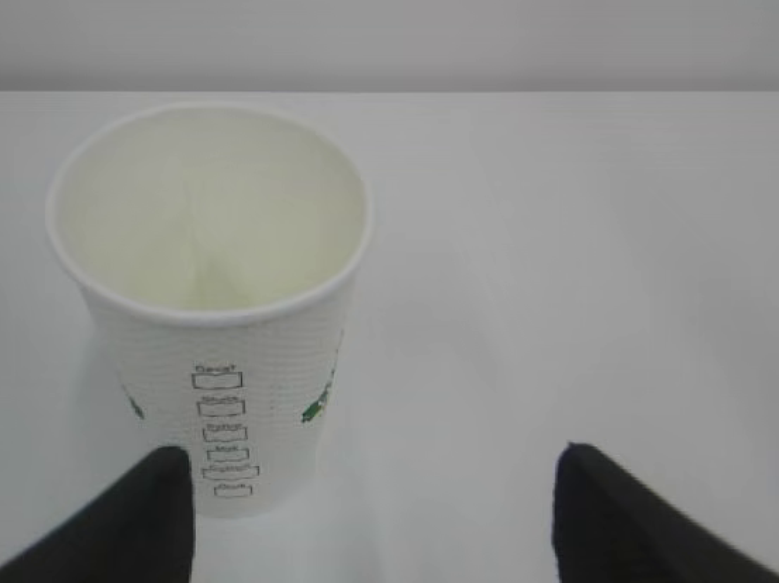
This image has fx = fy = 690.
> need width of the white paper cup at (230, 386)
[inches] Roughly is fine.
3 in
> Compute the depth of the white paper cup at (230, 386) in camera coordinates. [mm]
173 mm
